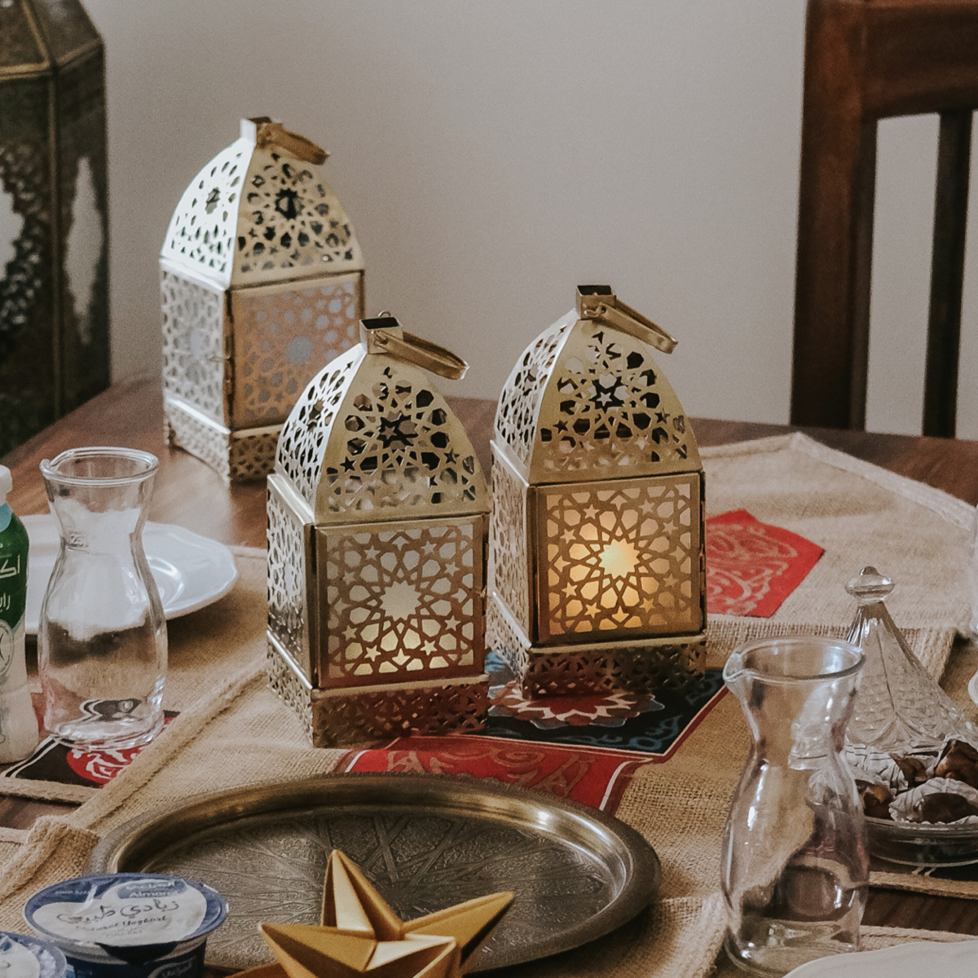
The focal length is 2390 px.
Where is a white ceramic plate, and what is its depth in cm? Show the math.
Pixel: (165, 557)
Edges: (28, 562), (235, 570)
Span in the image = √((235 − 28)² + (570 − 562)²) = 207 px
Actual span ≈ 13.7 cm
Depth = focal length × actual span ÷ span in the image = 2390 × 13.7 ÷ 207 = 158.2 cm
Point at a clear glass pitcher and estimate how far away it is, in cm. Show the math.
Pixel: (102, 603)
Edges: (99, 448), (104, 744)
Span in the image = √((104 − 99)² + (744 − 448)²) = 296 px
Actual span ≈ 16.6 cm
Depth = focal length × actual span ÷ span in the image = 2390 × 16.6 ÷ 296 = 134.0 cm
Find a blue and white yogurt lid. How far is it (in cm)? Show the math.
Pixel: (125, 909)
Edges: (24, 914), (226, 908)
Span in the image = √((226 − 24)² + (914 − 908)²) = 202 px
Actual span ≈ 9.0 cm
Depth = focal length × actual span ÷ span in the image = 2390 × 9.0 ÷ 202 = 106.5 cm
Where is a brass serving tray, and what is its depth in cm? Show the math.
Pixel: (398, 856)
Edges: (101, 844), (660, 871)
Span in the image = √((660 − 101)² + (871 − 844)²) = 560 px
Actual span ≈ 28.5 cm
Depth = focal length × actual span ÷ span in the image = 2390 × 28.5 ÷ 560 = 121.6 cm
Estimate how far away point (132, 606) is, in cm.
134.1
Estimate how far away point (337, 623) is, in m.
1.33
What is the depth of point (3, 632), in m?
1.30
